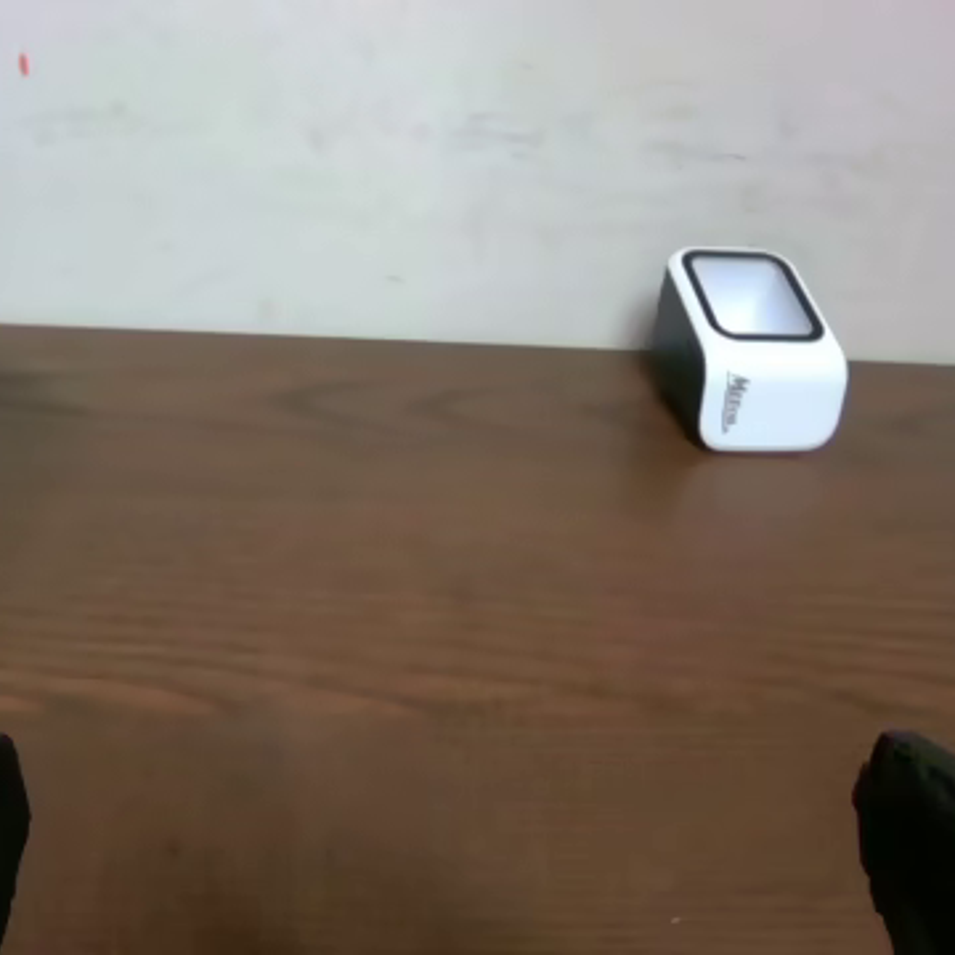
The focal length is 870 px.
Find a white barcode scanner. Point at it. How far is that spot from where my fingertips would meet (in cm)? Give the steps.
Where the fingertips would meet: pixel (425, 784), depth ≈ 9.5 cm
White barcode scanner: pixel (749, 359), depth ≈ 48.1 cm
Forward = object depth − fingertip depth = 48.1 − 9.5 = 38.6 cm
Right of the fingertips ≈ 17.7 cm
Down from the fingertips ≈ -10.1 cm
Straight-line distance = √(forward² + right² + down²) = √(38.6² + 17.7² + (-10.1)²) = 43.6 cm
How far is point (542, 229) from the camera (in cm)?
57.9
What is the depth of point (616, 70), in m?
0.531
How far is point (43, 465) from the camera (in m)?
0.446
